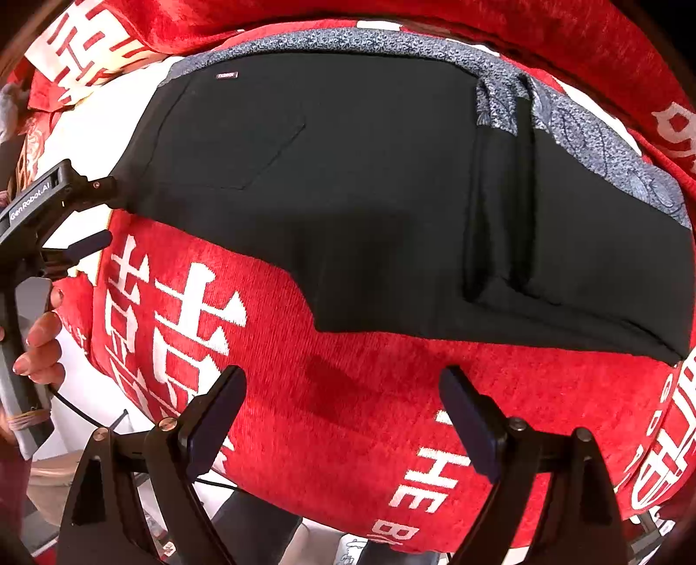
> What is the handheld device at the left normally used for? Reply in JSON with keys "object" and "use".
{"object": "handheld gripper", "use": "grasping and moving objects"}
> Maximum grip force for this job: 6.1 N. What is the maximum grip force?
6.1 N
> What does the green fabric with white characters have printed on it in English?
The fabric with white characters is red, not green, and the English lettering on it is only partly visible, including "HE".
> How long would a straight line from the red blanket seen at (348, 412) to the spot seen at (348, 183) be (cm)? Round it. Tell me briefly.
~14 cm
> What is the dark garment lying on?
It is lying on a red fabric with white characters.
